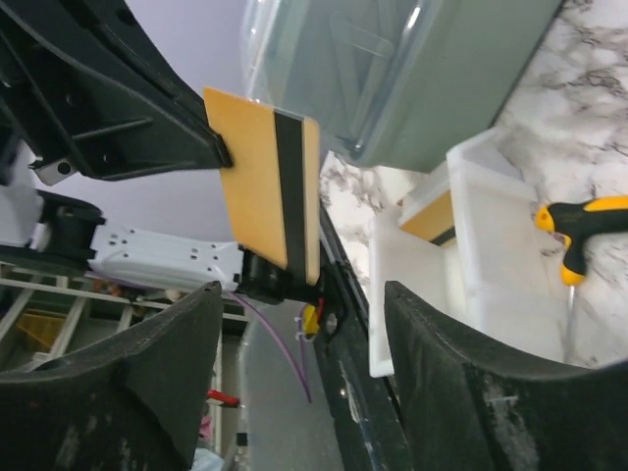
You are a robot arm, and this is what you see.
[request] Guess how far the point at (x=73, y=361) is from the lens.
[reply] Roughly 2.9 inches.
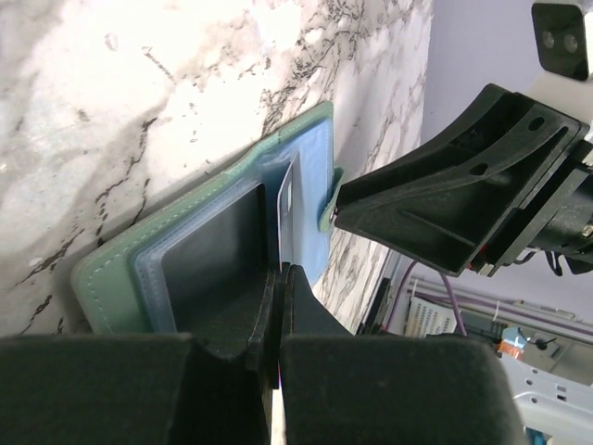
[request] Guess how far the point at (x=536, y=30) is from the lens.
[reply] Roughly 8.2 inches.
